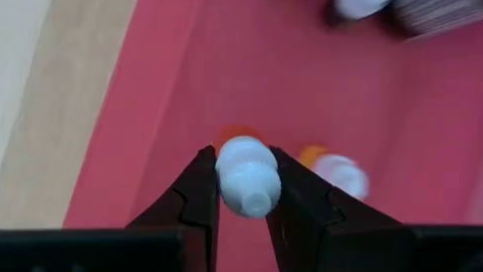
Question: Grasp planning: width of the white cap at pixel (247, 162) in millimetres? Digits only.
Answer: 14

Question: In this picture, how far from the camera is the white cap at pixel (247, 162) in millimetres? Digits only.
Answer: 80

